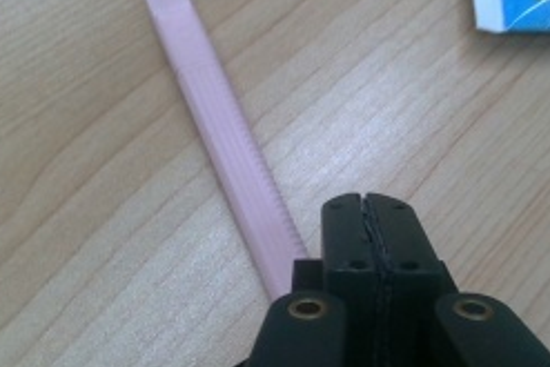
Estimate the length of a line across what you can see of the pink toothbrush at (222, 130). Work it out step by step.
Physical span ≈ 1.2 cm
Edge pixels: (204, 139), (245, 121)
Span in pixels = √((245 - 204)² + (139 - 121)²) = 45 px
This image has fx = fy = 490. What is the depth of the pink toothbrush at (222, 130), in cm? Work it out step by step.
Distance = focal length × physical span / span in pixels = 490 × 1.2 / 45 = 13.1 cm
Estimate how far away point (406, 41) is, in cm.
14.5
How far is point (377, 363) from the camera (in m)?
0.085
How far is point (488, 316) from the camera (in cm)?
7.5
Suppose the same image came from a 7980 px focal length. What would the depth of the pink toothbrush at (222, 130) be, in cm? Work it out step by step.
Distance = focal length × physical span / span in pixels = 7980 × 1.2 / 45 = 212.8 cm
